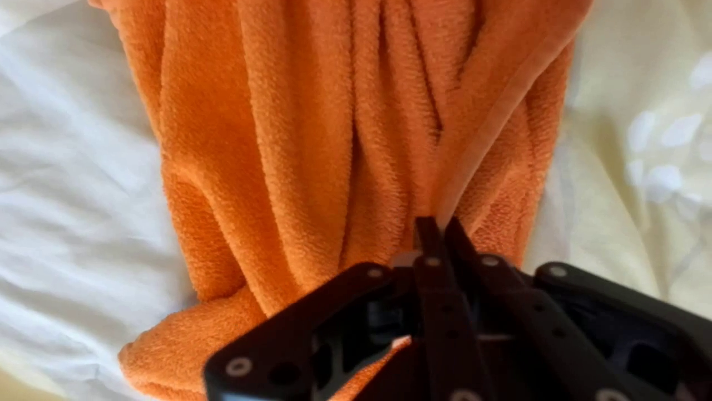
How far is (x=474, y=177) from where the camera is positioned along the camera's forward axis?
6.41 inches

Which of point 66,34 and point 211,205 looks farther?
point 66,34

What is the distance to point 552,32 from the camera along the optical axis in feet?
0.469

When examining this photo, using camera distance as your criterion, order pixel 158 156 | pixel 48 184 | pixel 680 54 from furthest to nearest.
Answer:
pixel 48 184, pixel 158 156, pixel 680 54

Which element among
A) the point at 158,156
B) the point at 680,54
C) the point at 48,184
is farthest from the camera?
the point at 48,184

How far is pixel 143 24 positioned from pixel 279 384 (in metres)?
0.173

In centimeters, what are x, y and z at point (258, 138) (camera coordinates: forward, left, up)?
(15.9, 3.9, 2.5)

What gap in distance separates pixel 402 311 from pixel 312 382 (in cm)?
4.2

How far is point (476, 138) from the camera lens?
152mm

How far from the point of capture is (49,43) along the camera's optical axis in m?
0.216

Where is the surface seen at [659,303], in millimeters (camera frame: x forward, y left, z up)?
(106, -78, -26)

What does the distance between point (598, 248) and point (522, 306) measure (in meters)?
0.100

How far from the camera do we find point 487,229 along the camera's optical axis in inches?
6.86

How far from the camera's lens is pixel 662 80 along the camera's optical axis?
0.158m

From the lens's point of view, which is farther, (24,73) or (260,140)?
(24,73)

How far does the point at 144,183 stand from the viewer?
8.80 inches

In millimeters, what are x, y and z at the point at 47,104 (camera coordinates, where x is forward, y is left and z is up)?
(227, 173, 54)

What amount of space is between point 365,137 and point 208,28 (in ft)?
0.256

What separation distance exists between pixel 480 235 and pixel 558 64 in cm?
7.3

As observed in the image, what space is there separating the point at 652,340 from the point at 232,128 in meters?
0.160

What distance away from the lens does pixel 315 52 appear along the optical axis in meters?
0.158

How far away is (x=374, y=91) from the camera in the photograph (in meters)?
0.165

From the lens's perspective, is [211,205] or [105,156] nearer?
[211,205]
